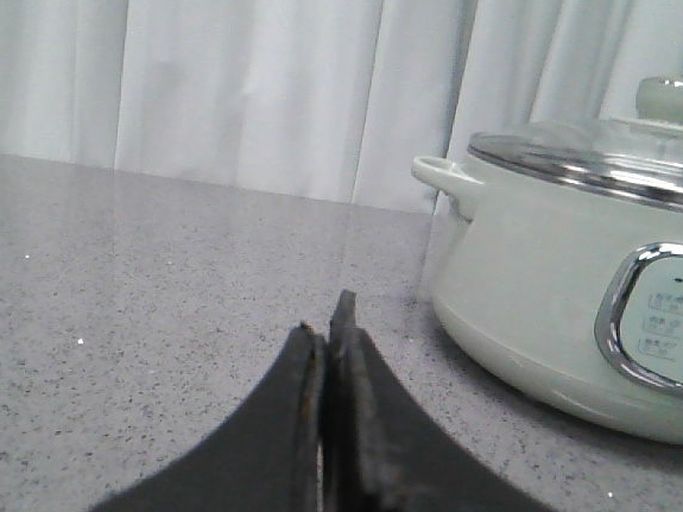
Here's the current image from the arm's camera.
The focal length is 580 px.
**Question:** Which sits further from the lens, the spot at (x=124, y=485) or the spot at (x=486, y=406)?
**Answer:** the spot at (x=486, y=406)

**Question:** nearer the camera? the spot at (x=498, y=75) or the spot at (x=391, y=340)
**Answer:** the spot at (x=391, y=340)

**Question:** What distance separates the spot at (x=102, y=17) from the camera?
**Answer:** 68.3 cm

